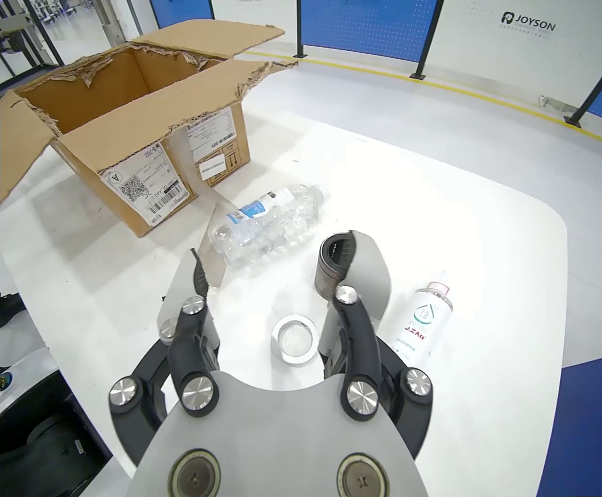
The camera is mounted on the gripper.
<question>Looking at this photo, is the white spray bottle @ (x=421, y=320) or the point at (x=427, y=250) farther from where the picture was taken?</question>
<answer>point at (x=427, y=250)</answer>
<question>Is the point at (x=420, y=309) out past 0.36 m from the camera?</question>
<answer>No.</answer>
